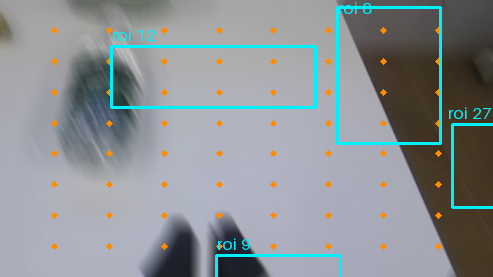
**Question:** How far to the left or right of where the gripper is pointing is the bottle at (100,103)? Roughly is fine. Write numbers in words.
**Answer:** Left by eight centimetres

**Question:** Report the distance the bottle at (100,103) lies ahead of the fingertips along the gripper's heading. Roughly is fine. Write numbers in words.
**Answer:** Twenty-five centimetres

